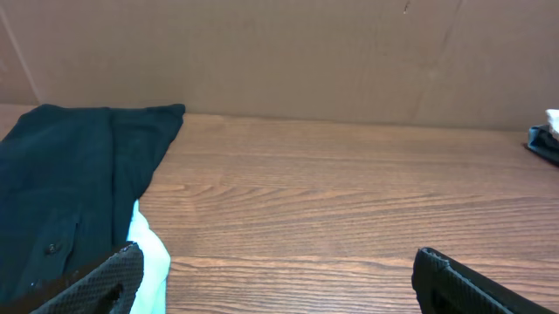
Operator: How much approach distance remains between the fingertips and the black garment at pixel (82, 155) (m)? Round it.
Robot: The black garment at pixel (82, 155) is 0.28 m ahead.
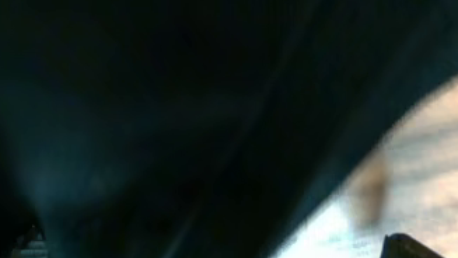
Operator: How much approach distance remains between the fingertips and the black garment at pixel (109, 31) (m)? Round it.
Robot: The black garment at pixel (109, 31) is 0.01 m ahead.
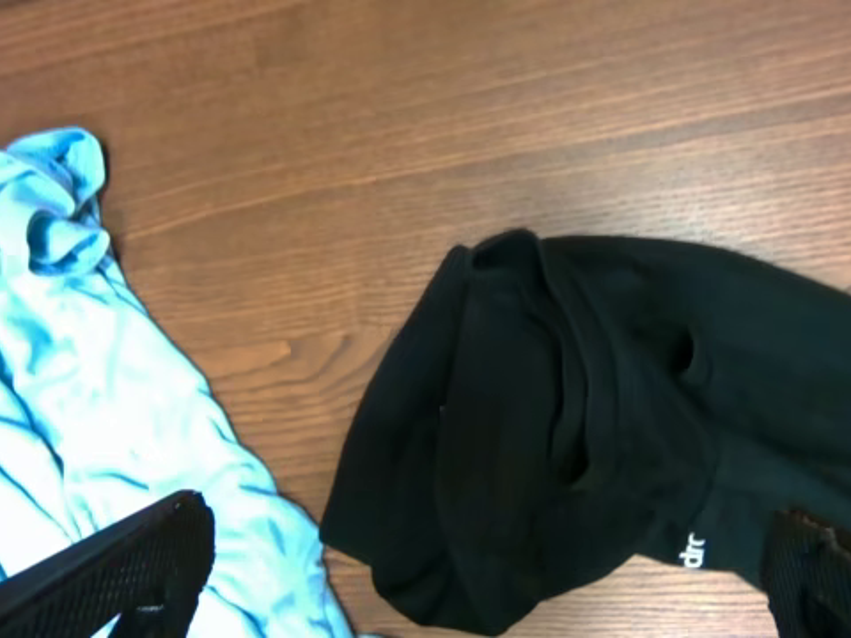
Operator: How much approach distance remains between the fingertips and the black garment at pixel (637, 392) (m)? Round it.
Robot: The black garment at pixel (637, 392) is 0.18 m ahead.
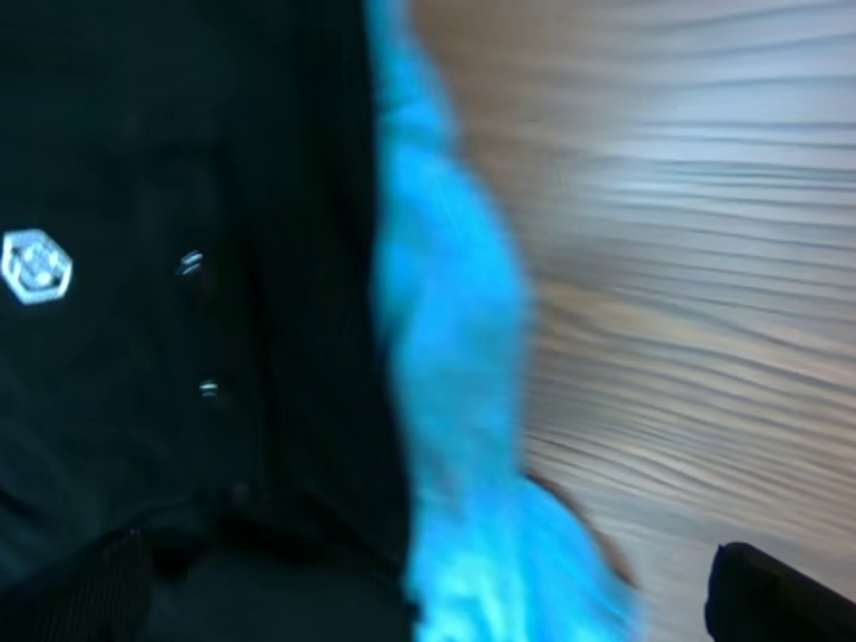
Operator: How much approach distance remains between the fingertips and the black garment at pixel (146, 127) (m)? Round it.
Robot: The black garment at pixel (146, 127) is 0.12 m ahead.
